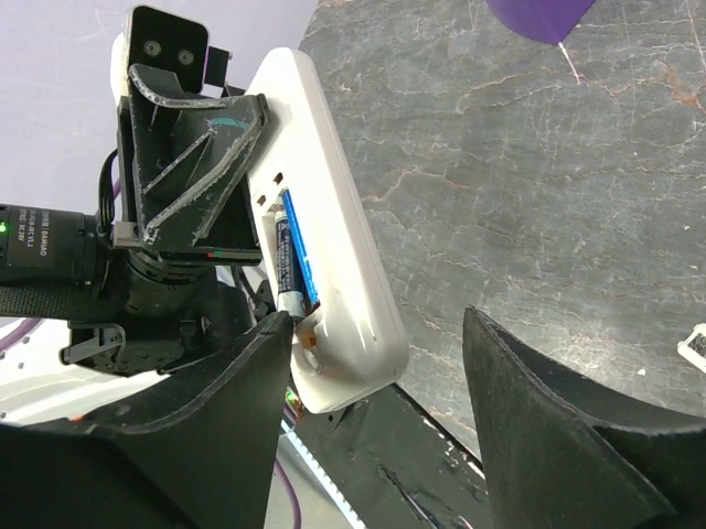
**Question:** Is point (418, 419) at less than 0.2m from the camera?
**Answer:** No.

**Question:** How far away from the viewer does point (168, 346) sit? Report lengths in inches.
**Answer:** Around 13.3in.

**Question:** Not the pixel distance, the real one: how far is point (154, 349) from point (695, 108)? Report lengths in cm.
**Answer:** Approximately 39.8cm.

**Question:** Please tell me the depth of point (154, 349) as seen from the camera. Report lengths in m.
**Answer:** It's about 0.337m away.

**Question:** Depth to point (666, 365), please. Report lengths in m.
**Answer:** I'd say 0.285m.

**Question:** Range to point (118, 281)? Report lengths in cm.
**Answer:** 29.3cm from the camera.

